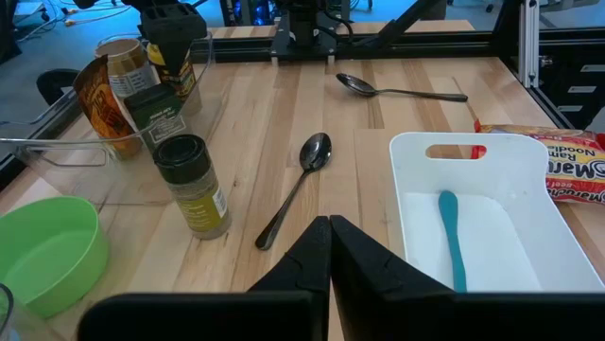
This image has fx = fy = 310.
### To slide the dark-lidded spice jar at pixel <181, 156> toward the packet at pixel <577, 151>, which way do I push it, right or left, from the camera's view?
[A] left
[B] right
[B]

### Suppose the image is mirrored so that its left and right trade places. Is the packet at pixel <577, 151> then on the left or right side?
[A] right
[B] left
[B]

### Turning the photo upside down by spinning it 180 degrees, on which side would the dark-lidded spice jar appear, right or left?
[A] left
[B] right
[B]

